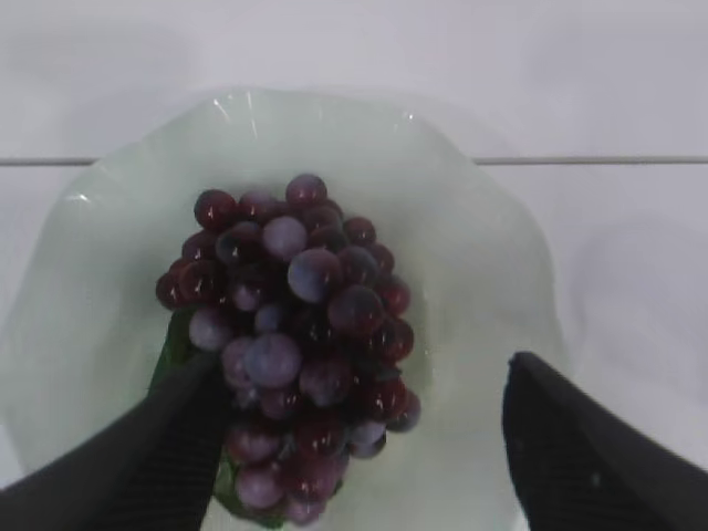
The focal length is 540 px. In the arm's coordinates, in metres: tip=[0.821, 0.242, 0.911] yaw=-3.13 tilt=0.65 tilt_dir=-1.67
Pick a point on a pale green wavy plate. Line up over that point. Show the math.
Pale green wavy plate: pixel (465, 221)
Where the gripper would land: (345, 394)
Gap right in the image ≈ 0.055 m
Gap up in the image ≈ 0.075 m
Image right, in the arm's axes = (cos(yaw), sin(yaw)) = (cos(-3.13), sin(-3.13)) = (-1.000, -0.012)
Image up, in the arm's axes = (-sin(yaw), cos(yaw)) = (0.012, -1.000)
Move = gap right · image right + gap up · image up = 0.055 · (-1.000, -0.012) + 0.075 · (0.012, -1.000) = (-0.054, -0.076) m
Goal = tip + move = (0.821, 0.242) + (-0.054, -0.076) = (0.767, 0.166) m
Distance to move = √((-0.054)² + (-0.076)²) = 0.093 m
Lined up before moving (within 0.02 m)? 0.093 ≥ 0.02, so no
